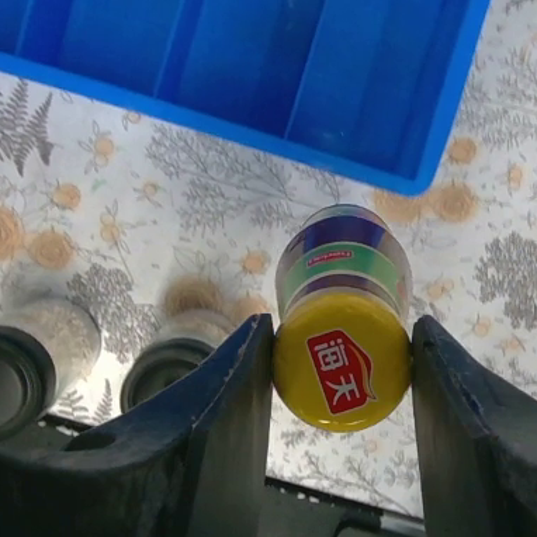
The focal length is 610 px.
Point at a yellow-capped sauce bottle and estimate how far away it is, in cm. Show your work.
Pixel: (342, 279)
Endpoints: (282, 317), (405, 319)
Size in the image = √((405 − 282)² + (319 − 317)²) = 123 px
True size ≈ 2.8 cm
Distance from the camera = focal length × true size / size in the image = 610 × 2.8 / 123 = 13.9 cm
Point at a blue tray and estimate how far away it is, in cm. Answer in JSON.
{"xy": [131, 4], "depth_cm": 41.1}
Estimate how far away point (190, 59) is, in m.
0.42
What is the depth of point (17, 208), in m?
0.42
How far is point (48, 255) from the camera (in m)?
0.43
